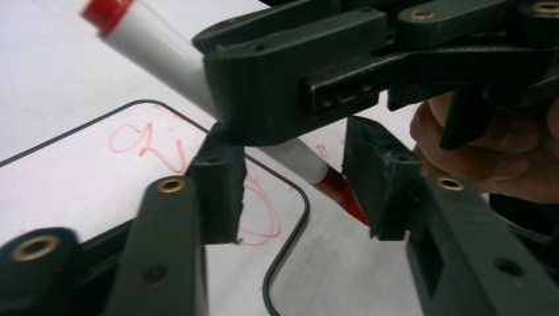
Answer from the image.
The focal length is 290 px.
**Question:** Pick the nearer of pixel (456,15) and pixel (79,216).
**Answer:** Pixel (456,15)

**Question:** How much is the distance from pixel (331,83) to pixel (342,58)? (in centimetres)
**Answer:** 0.9 cm

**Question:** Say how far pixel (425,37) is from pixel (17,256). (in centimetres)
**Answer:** 11.1 cm

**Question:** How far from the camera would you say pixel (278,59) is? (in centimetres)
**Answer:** 7.5 cm

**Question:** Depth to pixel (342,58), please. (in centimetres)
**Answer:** 8.2 cm

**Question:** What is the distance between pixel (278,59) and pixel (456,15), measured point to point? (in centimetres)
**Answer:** 5.4 cm

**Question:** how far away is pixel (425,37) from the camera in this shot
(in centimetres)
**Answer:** 8.3 cm

